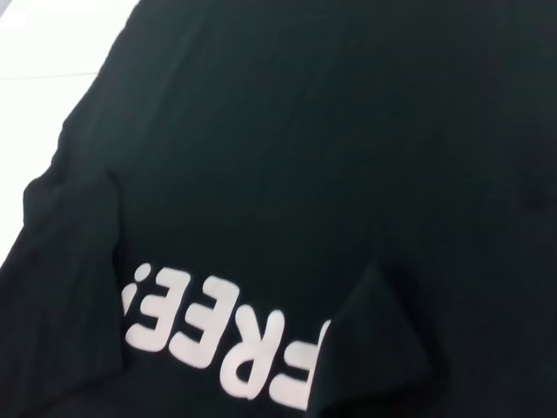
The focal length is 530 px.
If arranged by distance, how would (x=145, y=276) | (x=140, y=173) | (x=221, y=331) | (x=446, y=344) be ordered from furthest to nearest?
1. (x=140, y=173)
2. (x=145, y=276)
3. (x=221, y=331)
4. (x=446, y=344)

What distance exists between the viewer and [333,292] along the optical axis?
0.296m

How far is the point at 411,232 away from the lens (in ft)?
0.959

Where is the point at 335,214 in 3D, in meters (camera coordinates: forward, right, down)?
(0.321, 0.032, 0.002)

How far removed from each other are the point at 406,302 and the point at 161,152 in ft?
0.791

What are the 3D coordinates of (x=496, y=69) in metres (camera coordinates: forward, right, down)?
(0.316, 0.127, -0.084)

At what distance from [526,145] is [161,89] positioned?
1.015 ft

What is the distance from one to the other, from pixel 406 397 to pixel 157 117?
30.8cm

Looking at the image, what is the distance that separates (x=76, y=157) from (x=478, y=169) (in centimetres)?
34.6

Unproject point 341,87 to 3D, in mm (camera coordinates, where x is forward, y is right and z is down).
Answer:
(368, 40, -86)

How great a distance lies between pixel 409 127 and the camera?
325 mm

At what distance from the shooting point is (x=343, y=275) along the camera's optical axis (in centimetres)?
29.9

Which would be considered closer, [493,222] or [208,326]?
[493,222]

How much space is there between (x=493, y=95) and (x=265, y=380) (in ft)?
0.682

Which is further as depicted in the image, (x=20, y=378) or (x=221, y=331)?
(x=20, y=378)

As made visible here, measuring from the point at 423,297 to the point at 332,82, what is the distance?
174 mm

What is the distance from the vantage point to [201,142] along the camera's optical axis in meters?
0.410

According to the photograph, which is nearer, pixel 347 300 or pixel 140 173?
pixel 347 300

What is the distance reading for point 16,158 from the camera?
0.528 meters

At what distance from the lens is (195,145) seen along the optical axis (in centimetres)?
41.1

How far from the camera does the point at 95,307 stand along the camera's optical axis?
37.2 cm

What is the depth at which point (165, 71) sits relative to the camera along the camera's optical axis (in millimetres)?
478

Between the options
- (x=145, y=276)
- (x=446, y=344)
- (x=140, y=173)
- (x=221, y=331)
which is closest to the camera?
(x=446, y=344)
